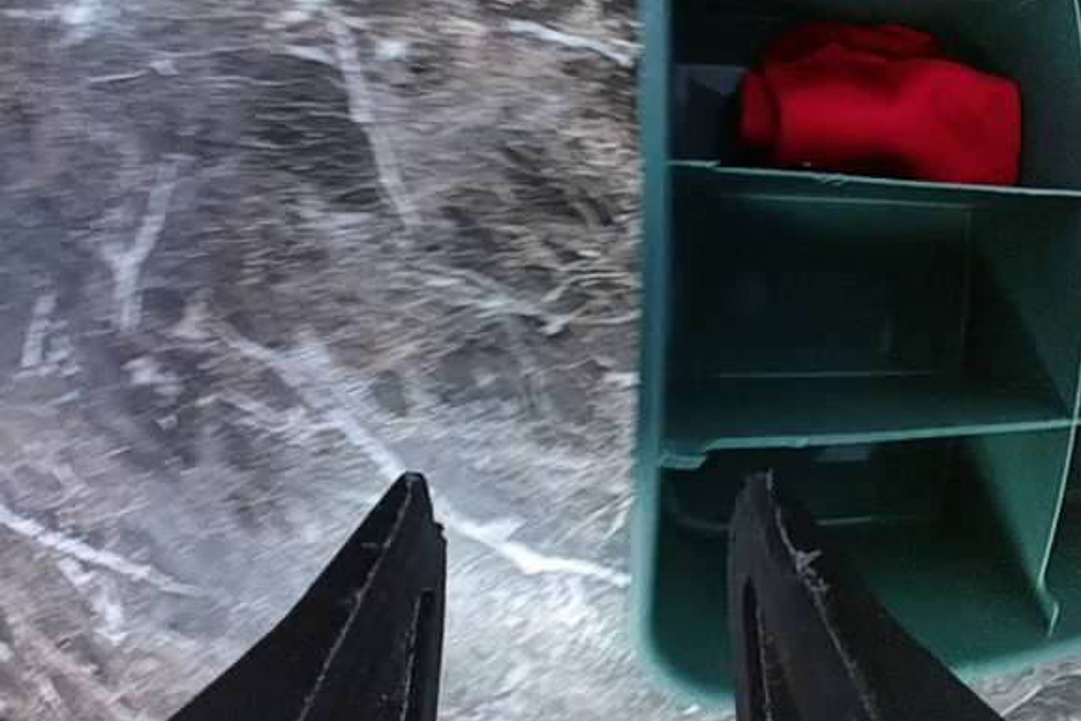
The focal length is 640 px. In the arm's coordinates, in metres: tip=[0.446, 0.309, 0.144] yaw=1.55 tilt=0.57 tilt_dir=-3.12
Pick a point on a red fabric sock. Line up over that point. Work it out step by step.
Red fabric sock: at (839, 98)
Spot straight below the gripper: (602, 354)
Error right in the image ≈ 0.061 m
Error up in the image ≈ 0.072 m
Image right, in the arm's axes = (cos(yaw), sin(yaw)) = (cos(1.55), sin(1.55)) = (0.021, 1.000)
Image up, in the arm's axes = (-sin(yaw), cos(yaw)) = (-1.000, 0.021)
Move = error right × image right + error up × image up = 0.061 × (0.021, 1.000) + 0.072 × (-1.000, 0.021) = (-0.071, 0.063) m
Target = tip + move = (0.446, 0.309) + (-0.071, 0.063) = (0.375, 0.372) m
Distance to move = √((-0.071)² + 0.063²) = 0.095 m
Lined up to begin with (within 0.02 m)? 0.095 ≥ 0.02, so no
